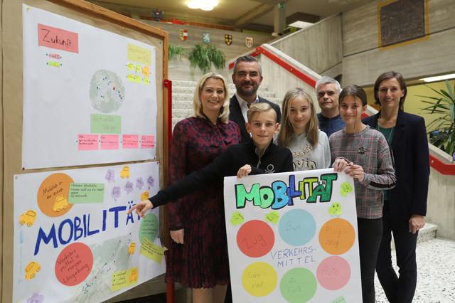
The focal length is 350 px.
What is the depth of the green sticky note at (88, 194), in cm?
177.6
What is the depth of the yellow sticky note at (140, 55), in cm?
204.5
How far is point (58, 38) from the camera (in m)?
1.620
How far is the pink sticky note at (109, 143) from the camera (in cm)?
188.7
